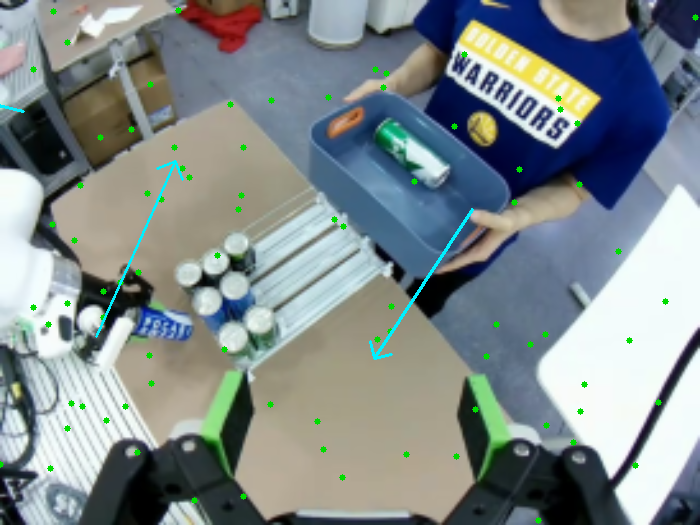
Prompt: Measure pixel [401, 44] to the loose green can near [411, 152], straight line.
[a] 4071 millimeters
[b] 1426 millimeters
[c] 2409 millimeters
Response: c

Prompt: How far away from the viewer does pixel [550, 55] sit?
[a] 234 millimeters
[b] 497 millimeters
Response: b

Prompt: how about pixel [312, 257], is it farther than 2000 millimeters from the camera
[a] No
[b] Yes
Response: a

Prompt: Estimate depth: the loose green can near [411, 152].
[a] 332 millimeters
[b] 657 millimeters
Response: b

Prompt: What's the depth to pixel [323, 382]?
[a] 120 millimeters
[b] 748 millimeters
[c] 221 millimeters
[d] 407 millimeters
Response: b

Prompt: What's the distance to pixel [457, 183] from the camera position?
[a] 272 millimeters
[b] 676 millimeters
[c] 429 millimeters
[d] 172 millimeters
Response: b

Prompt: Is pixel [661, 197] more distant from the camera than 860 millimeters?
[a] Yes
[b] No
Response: a

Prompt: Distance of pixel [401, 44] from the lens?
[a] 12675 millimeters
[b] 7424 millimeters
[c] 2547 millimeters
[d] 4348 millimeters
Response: c

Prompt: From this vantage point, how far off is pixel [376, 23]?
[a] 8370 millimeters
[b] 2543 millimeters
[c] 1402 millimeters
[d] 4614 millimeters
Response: b

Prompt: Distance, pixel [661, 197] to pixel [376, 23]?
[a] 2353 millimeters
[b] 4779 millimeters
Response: a

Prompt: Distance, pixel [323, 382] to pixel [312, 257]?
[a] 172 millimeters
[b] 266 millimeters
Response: b

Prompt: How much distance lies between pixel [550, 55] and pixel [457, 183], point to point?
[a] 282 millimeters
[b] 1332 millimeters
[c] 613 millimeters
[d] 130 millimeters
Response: a

